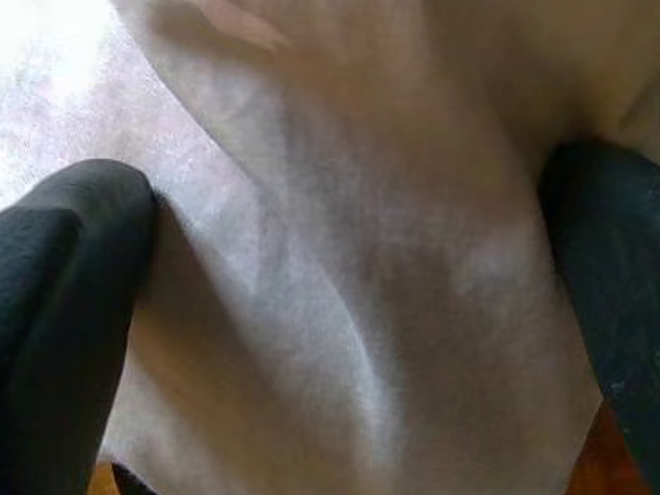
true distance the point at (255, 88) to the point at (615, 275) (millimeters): 48
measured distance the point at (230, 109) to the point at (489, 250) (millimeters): 38
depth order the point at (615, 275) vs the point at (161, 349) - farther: point at (161, 349)
